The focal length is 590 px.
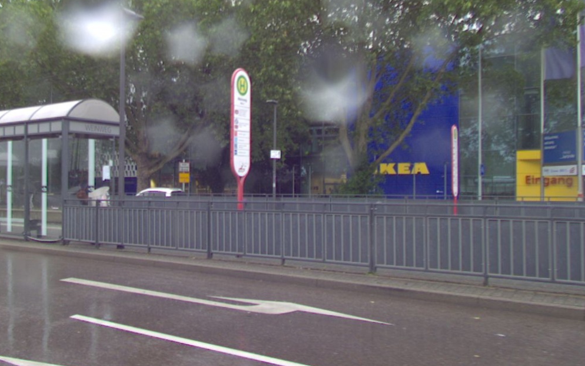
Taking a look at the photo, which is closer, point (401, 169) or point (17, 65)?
point (17, 65)

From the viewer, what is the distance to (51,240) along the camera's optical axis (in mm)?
13014

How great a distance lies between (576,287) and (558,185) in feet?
165

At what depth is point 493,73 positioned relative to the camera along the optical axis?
36.9m

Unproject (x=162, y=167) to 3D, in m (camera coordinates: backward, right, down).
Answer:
(-43.88, -9.89, -1.14)

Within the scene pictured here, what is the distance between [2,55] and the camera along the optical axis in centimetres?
3415

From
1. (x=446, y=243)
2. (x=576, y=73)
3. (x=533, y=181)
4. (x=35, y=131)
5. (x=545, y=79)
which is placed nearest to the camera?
(x=446, y=243)

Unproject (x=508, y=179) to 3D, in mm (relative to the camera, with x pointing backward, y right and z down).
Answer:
(-55492, 18354, -346)

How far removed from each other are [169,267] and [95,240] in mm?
2675

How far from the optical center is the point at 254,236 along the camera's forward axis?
9.33 meters

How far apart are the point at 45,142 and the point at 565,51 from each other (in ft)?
92.7

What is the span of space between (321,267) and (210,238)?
191cm

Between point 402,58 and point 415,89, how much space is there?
7.32 meters

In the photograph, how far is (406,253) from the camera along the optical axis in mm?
8165

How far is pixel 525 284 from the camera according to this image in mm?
7559

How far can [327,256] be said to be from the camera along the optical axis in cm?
866

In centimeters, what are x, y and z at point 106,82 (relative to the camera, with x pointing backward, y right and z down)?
(-3791, -1244, -655)

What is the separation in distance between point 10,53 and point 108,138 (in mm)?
27073

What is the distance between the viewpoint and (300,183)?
65.6m

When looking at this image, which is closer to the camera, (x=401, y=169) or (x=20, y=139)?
(x=20, y=139)

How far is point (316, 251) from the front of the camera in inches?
346

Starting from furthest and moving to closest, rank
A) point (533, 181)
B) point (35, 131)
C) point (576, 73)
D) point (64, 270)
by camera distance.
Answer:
point (533, 181), point (576, 73), point (35, 131), point (64, 270)
